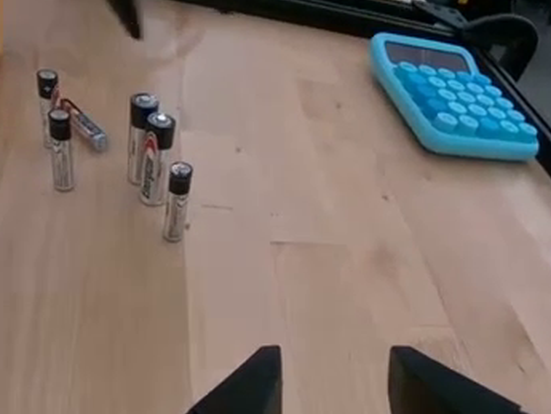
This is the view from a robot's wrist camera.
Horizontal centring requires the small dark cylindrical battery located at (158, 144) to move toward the right.
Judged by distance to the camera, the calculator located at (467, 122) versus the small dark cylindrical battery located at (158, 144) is farther.
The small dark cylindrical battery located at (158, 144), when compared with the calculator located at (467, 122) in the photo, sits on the left.
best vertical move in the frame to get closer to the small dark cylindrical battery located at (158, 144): up
